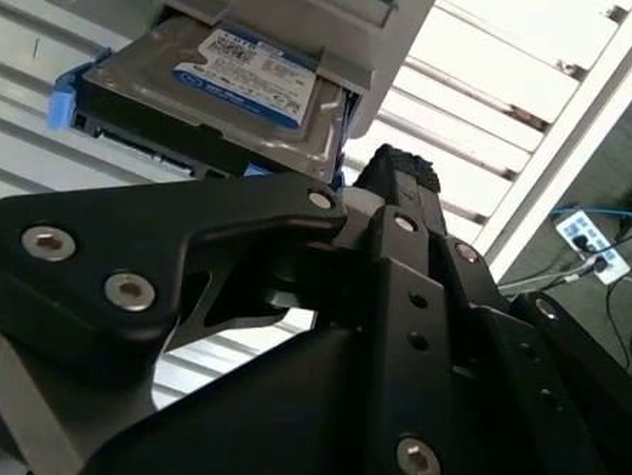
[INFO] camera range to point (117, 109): 22 cm
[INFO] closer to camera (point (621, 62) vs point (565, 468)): Point (565, 468)
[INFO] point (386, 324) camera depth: 8 cm
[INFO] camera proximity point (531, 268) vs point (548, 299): Point (548, 299)
